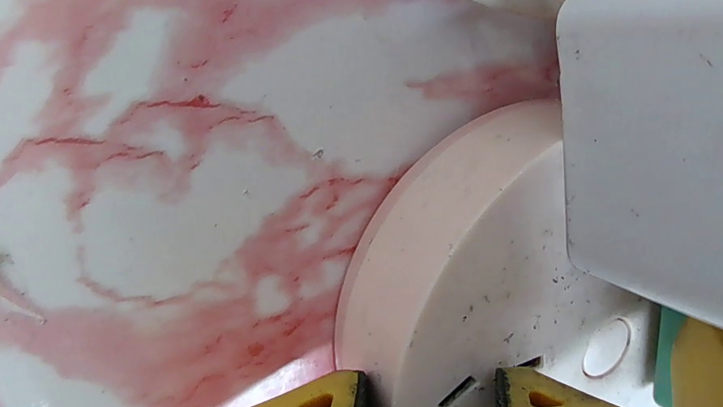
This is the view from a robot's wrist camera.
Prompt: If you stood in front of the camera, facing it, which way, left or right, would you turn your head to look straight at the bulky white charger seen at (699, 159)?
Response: left

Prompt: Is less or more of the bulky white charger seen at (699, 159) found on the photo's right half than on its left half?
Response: more

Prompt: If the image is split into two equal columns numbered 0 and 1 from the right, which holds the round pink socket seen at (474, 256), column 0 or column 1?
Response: column 0

